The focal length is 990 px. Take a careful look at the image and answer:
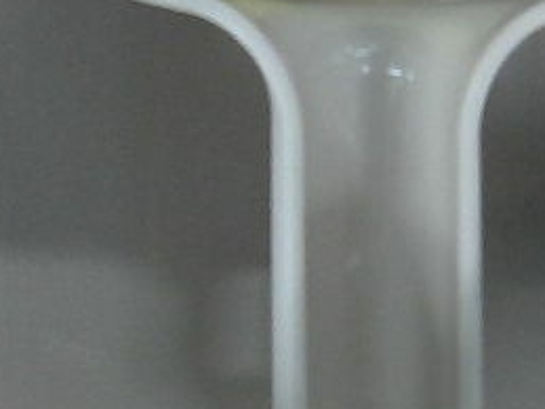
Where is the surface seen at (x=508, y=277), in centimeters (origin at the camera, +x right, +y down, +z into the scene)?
(5.6, 1.7, 23.1)

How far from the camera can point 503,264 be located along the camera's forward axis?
0.231 m

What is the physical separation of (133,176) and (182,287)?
29 millimetres

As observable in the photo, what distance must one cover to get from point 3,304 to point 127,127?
0.170 feet

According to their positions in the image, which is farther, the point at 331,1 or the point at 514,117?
the point at 514,117

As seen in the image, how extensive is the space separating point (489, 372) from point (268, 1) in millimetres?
117

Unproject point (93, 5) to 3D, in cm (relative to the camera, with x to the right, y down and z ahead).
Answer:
(-3.9, -4.3, 21.7)

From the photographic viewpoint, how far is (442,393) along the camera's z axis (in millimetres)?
150

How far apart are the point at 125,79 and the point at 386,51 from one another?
81 millimetres

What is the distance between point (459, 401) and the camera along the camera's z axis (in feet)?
0.484

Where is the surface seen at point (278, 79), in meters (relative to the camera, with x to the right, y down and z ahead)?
(0.001, -0.019, 0.151)

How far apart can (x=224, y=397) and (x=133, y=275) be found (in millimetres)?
37

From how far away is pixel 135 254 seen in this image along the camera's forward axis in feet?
0.754

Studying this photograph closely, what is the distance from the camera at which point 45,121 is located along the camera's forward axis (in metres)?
0.223

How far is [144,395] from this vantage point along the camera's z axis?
0.238m

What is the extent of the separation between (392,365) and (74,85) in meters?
0.105

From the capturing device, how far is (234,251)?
23.0cm

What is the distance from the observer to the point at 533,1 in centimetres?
15.4

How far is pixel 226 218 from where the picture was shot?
22.8 centimetres
